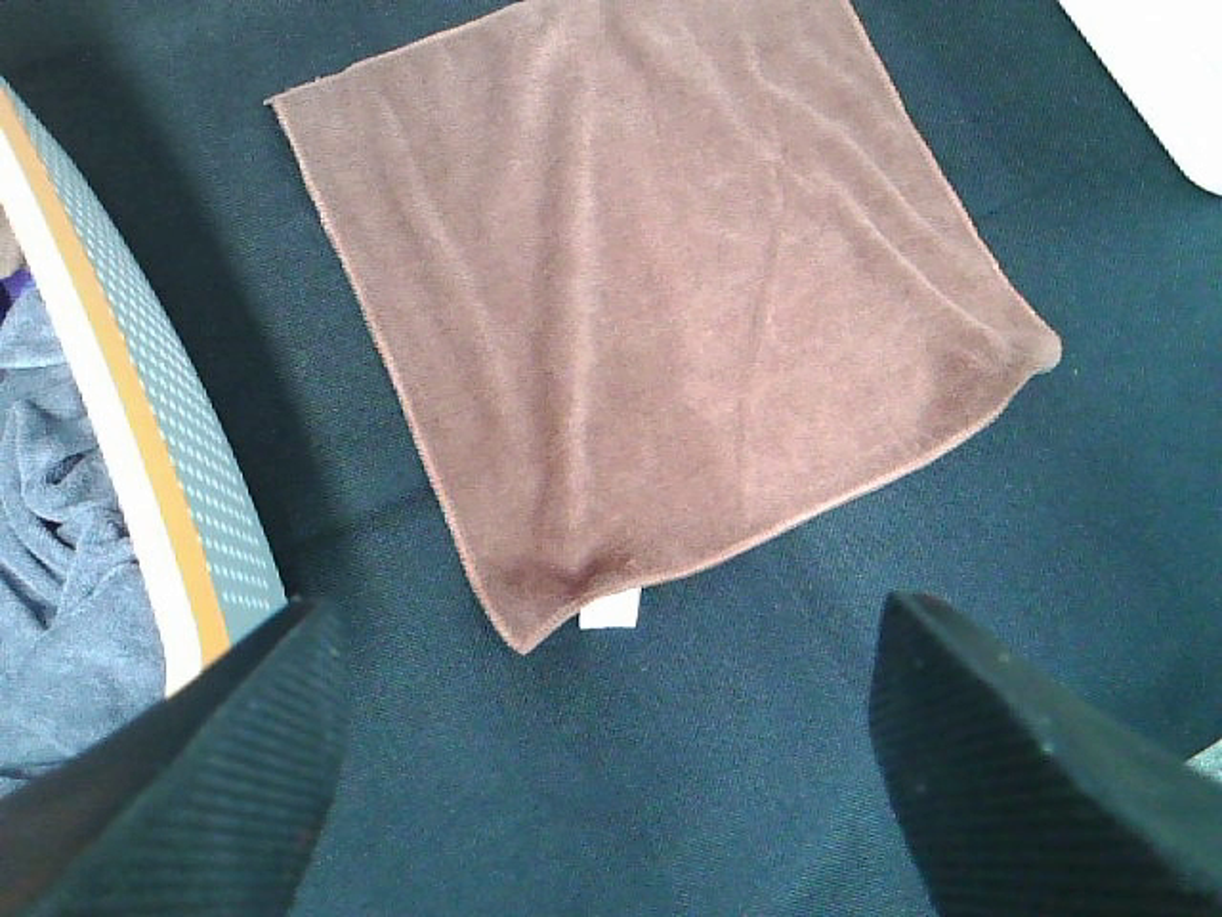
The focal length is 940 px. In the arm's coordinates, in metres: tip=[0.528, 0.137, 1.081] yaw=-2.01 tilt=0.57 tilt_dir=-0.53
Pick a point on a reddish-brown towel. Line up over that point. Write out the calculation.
Reddish-brown towel: at (684, 297)
Going straight down, the gripper lands at: (547, 628)
Offset right in the picture ≈ 0.070 m
Offset up in the picture ≈ 0.175 m
Picture right, in the arm's axes = (cos(yaw), sin(yaw)) = (cos(-2.01), sin(-2.01)) = (-0.425, -0.905)
Picture up, in the arm's axes = (-sin(yaw), cos(yaw)) = (0.905, -0.425)
Move = offset right × picture right + offset up × picture up = 0.070 × (-0.425, -0.905) + 0.175 × (0.905, -0.425) = (0.129, -0.138) m
New position = tip + move = (0.528, 0.137) + (0.129, -0.138) = (0.657, -0.001) m
Distance to move = √(0.129² + (-0.138)²) = 0.189 m
Lined up to begin with (within 0.02 m)? 0.189 ≥ 0.02, so no
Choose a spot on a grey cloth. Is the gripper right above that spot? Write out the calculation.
Grey cloth: at (83, 663)
Going straight down, the gripper lands at: (547, 628)
Offset right in the picture ≈ -0.177 m
Offset up in the picture ≈ -0.014 m
Picture right, in the arm's axes = (cos(yaw), sin(yaw)) = (cos(-2.01), sin(-2.01)) = (-0.425, -0.905)
Picture up, in the arm's axes = (-sin(yaw), cos(yaw)) = (0.905, -0.425)
Move = offset right × picture right + offset up × picture up = -0.177 × (-0.425, -0.905) + (-0.014) × (0.905, -0.425) = (0.063, 0.166) m
New position = tip + move = (0.528, 0.137) + (0.063, 0.166) = (0.591, 0.303) m
Distance to move = √(0.063² + 0.166²) = 0.178 m
Lined up (within 0.02 m)? 0.178 ≥ 0.02, so no
